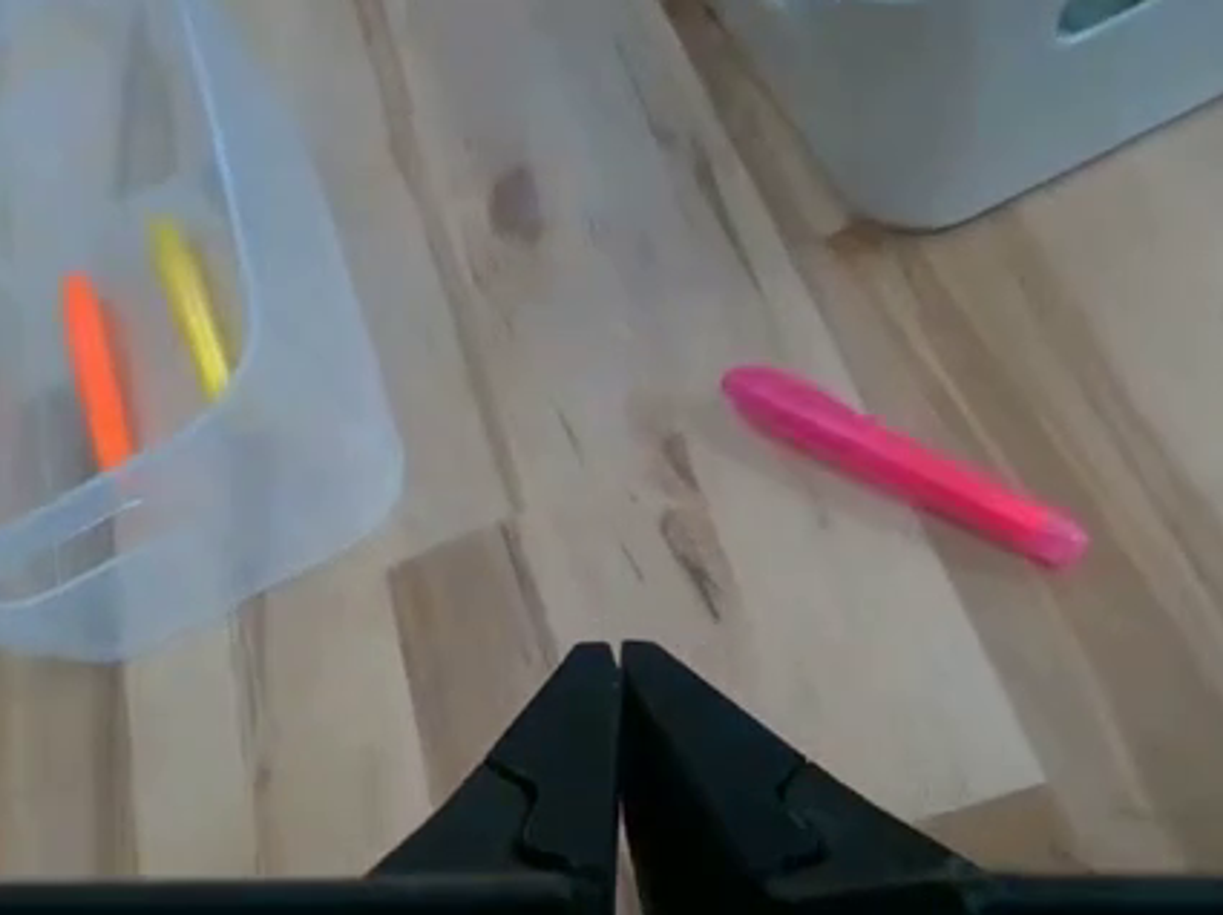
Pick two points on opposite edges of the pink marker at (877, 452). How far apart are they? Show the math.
Physical size ≈ 9.0 cm
Opposite edges: (723, 376), (1081, 554)
Size in pixels = sqrt((1081 - 723)^2 + (554 - 376)^2) = 400 px
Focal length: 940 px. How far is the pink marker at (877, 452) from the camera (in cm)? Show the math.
Distance = focal length * physical size / size in pixels = 940 * 9.0 / 400 = 21.1 cm
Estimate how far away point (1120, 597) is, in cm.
19.5
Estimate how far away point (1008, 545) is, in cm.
20.5
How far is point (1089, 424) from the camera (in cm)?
20.9
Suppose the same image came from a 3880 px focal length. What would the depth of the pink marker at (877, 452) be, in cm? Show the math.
Distance = focal length * physical size / size in pixels = 3880 * 9.0 / 400 = 87.3 cm
